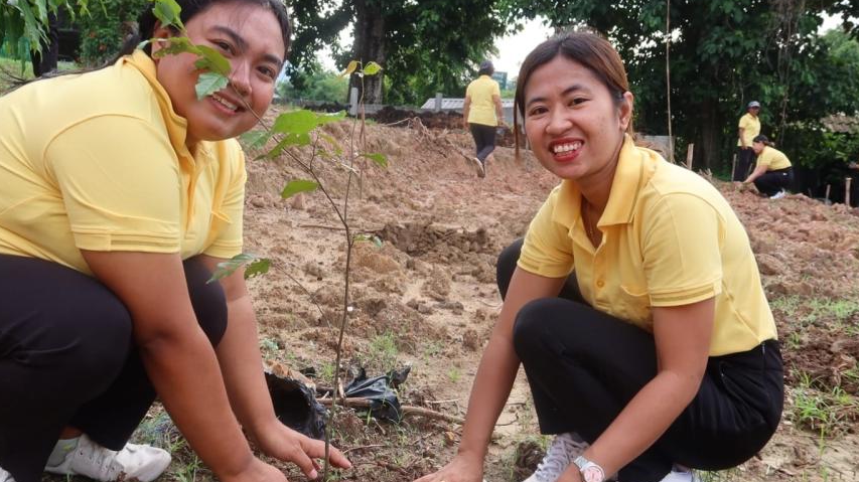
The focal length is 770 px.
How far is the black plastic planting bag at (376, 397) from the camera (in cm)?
228.1
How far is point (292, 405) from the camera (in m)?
2.096
